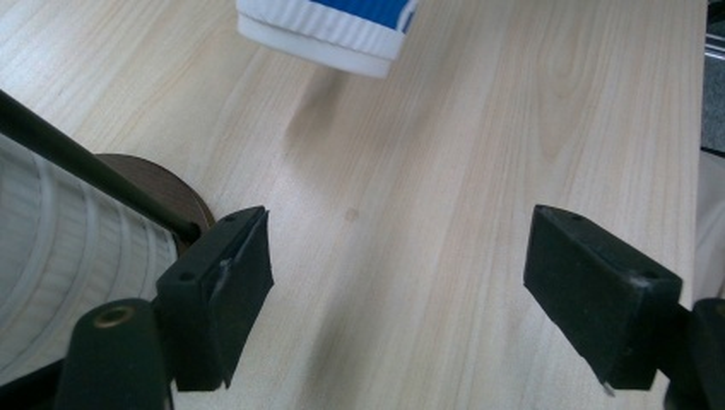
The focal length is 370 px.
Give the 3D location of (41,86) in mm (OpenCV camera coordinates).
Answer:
(-163, -60, 187)

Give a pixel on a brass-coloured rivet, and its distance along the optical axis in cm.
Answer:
[111,316], 6.2 cm

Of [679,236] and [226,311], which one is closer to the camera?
[226,311]

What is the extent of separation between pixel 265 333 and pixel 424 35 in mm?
173

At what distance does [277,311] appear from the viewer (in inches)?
6.07

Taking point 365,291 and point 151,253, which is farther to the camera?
point 365,291

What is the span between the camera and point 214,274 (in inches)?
2.72

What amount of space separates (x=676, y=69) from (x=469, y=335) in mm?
189

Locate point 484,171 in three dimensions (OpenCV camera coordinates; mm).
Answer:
(58, -16, 178)

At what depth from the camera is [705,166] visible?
0.798 feet

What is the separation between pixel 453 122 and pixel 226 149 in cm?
11.3

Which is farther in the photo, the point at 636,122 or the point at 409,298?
the point at 636,122

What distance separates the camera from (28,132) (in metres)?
0.072

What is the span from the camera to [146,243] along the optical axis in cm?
12.8

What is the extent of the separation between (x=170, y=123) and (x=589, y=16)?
239 mm

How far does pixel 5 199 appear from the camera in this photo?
3.04 inches

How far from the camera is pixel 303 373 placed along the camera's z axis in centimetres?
14.7

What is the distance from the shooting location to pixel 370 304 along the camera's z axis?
0.156 m
